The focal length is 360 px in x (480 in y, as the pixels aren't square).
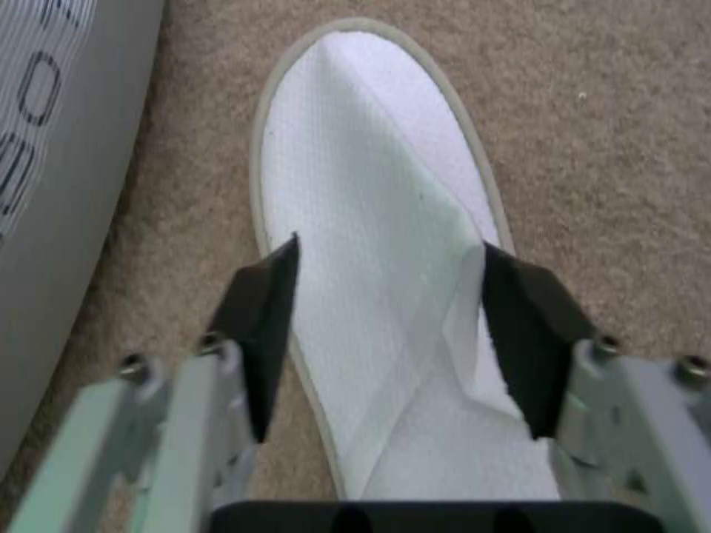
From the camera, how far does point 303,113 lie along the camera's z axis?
17.6cm

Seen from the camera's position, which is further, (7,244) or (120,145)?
(120,145)

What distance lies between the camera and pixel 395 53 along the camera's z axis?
7.26 inches

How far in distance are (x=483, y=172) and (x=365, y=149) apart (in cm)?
6.0

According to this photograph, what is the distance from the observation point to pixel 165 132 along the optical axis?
0.702 feet

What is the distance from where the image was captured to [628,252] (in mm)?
156

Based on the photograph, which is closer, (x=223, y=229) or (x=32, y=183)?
(x=32, y=183)

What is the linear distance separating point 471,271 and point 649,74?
0.130 m

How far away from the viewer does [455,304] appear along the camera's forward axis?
132 millimetres

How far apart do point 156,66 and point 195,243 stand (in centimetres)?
9.9

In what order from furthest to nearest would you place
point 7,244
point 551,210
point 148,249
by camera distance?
1. point 148,249
2. point 551,210
3. point 7,244

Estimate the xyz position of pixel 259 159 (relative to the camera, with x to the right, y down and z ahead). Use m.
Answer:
(-0.052, -0.044, 0.190)

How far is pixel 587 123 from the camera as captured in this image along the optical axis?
0.559 ft

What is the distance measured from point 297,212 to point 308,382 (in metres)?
0.061

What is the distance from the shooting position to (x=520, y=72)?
0.181 meters

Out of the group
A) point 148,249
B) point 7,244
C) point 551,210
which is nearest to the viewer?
point 7,244

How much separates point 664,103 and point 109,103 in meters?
0.261

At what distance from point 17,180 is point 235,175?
9.0 centimetres

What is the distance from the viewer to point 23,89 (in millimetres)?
131

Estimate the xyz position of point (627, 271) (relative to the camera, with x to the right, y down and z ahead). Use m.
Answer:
(0.118, 0.001, 0.155)

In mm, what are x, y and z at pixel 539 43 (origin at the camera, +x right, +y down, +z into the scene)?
(94, -87, 183)

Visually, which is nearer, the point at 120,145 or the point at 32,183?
the point at 32,183

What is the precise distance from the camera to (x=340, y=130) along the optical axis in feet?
0.534
